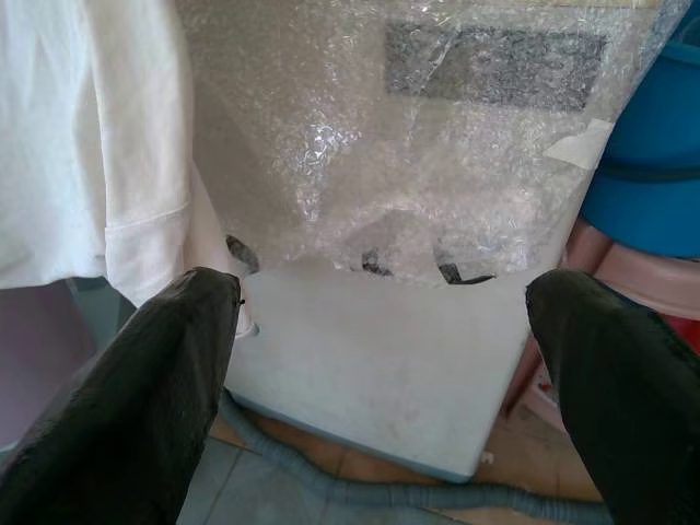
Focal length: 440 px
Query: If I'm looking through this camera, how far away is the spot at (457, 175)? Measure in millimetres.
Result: Somewhere near 320 mm.
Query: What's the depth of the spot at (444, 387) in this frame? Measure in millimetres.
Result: Roughly 566 mm.
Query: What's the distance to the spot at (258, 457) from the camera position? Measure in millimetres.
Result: Maybe 854 mm.
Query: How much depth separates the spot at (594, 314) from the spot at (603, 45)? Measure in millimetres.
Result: It's 184 mm deeper.
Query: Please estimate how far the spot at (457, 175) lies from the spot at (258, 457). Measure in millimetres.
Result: The distance is about 740 mm.
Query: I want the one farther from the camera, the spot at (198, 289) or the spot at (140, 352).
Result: I'd go with the spot at (198, 289).
